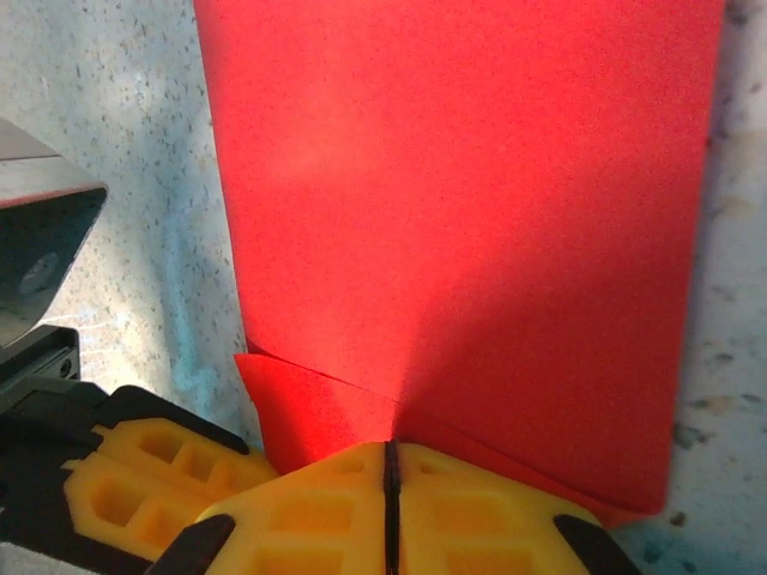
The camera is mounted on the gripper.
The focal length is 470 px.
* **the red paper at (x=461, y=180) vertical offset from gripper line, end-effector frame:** 5.6cm up.
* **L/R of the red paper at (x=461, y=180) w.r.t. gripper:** Right.
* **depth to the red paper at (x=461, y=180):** 7.1cm.
